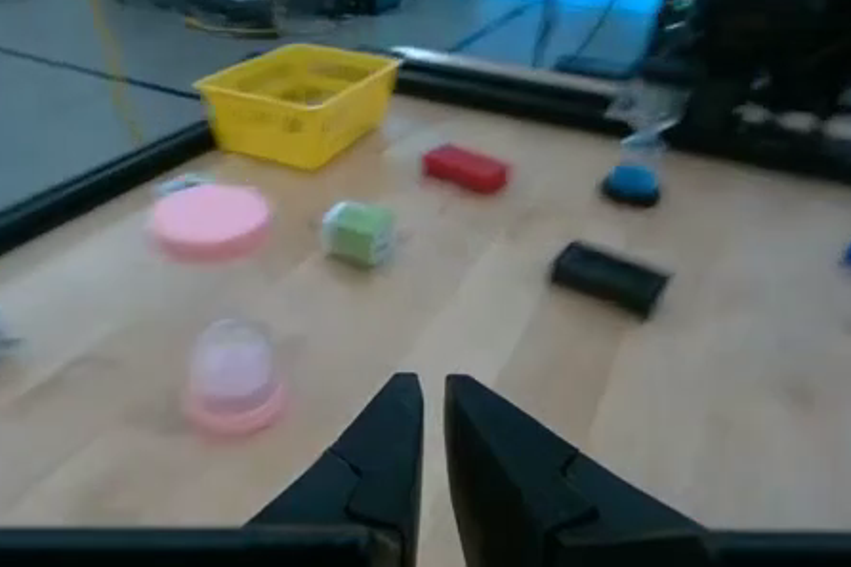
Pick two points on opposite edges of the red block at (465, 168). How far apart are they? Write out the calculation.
True size ≈ 6.4 cm
Opposite edges: (426, 156), (506, 182)
Size in pixels = sqrt((506 - 426)^2 + (182 - 156)^2) = 84 px
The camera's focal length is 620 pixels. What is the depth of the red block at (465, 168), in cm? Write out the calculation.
Distance = focal length * true size / size in pixels = 620 * 6.4 / 84 = 47.2 cm
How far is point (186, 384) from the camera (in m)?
0.291
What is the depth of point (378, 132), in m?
0.556
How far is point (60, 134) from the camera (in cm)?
263.2
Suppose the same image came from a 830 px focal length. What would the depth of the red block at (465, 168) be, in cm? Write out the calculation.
Distance = focal length * true size / size in pixels = 830 * 6.4 / 84 = 63.2 cm
